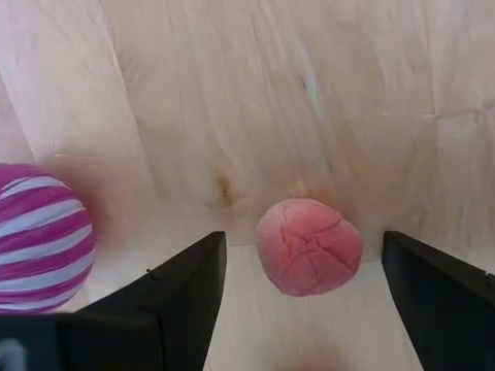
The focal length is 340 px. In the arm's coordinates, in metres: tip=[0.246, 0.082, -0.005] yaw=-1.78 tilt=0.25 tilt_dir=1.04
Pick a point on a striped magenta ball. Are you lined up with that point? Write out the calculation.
Striped magenta ball: pixel (12, 238)
Where the gripper would land: (303, 244)
Offset right in the picture ≈ -0.079 m
Offset up in the picture ≈ 0.007 m
Picture right, in the arm's axes = (cos(yaw), sin(yaw)) = (cos(-1.78), sin(-1.78)) = (-0.208, -0.978)
Picture up, in the arm's axes = (-sin(yaw), cos(yaw)) = (0.978, -0.208)
Move = offset right * picture right + offset up * picture up = -0.079 * (-0.208, -0.978) + 0.007 * (0.978, -0.208) = (0.023, 0.076) m
New position = tip + move = (0.246, 0.082) + (0.023, 0.076) = (0.269, 0.158) m
Distance to move = sqrt(0.023^2 + 0.076^2) = 0.079 m
Lined up (within 0.02 m)? 0.079 >= 0.02, so no
